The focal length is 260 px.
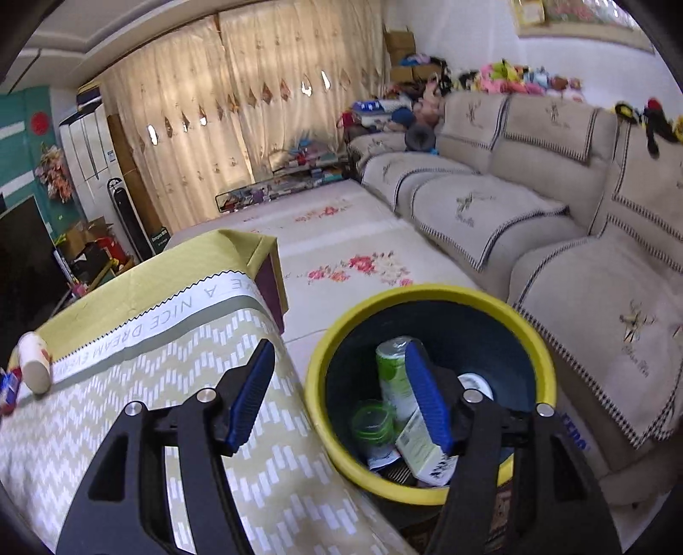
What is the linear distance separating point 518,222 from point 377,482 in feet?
2.960

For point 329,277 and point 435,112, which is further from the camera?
point 435,112

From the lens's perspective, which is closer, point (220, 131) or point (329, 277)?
point (329, 277)

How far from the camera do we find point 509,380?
0.756 ft

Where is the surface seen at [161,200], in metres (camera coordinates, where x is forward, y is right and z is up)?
(2.233, -1.895, 0.852)

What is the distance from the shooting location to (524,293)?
624 millimetres

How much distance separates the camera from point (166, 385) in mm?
179

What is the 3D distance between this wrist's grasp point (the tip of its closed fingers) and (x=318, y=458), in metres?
0.072

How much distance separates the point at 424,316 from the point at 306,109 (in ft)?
8.679

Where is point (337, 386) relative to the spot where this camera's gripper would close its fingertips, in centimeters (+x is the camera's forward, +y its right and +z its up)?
(13.0, -0.3, -7.4)

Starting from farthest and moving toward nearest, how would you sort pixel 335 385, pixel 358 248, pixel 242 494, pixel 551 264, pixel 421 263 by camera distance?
1. pixel 358 248
2. pixel 421 263
3. pixel 551 264
4. pixel 335 385
5. pixel 242 494

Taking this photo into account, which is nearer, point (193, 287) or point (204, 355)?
point (204, 355)

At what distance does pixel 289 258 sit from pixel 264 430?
4.088 ft

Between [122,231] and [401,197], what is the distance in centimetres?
234.8

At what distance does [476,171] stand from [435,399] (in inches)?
67.57

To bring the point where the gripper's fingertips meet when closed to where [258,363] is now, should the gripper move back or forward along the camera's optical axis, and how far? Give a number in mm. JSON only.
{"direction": "back", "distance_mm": 33}

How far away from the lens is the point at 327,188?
2184 millimetres

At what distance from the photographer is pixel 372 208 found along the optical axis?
170.7cm

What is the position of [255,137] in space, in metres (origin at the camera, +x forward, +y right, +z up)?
(2.320, -0.856, 1.462)

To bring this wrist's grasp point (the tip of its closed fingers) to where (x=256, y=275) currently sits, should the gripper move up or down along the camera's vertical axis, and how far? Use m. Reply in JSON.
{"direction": "up", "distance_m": 0.044}

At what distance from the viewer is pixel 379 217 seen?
61.83 inches

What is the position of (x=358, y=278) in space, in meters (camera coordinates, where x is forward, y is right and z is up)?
(1.120, 0.081, 0.009)

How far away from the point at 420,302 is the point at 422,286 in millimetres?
19

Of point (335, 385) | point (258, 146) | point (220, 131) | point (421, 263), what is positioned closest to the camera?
point (335, 385)

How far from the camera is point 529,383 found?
0.195m

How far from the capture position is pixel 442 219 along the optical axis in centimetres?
103.0

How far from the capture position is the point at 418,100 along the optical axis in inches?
73.40
